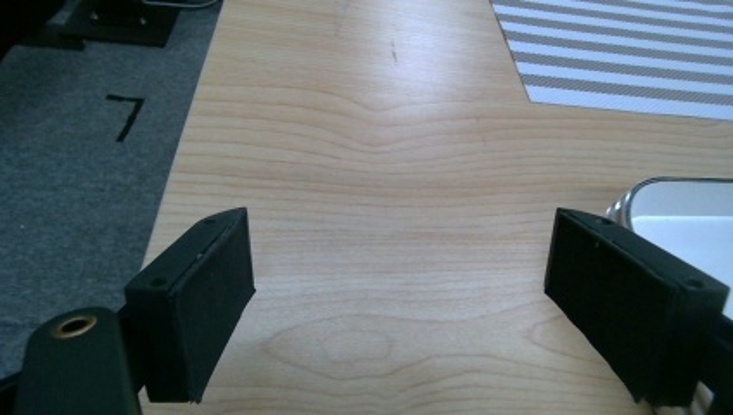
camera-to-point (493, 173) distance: 0.186 metres
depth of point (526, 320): 0.147 metres
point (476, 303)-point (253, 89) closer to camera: point (476, 303)
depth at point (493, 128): 0.204 metres
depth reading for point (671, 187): 0.161 metres
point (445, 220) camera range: 0.167 metres
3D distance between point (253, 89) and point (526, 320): 0.169 metres
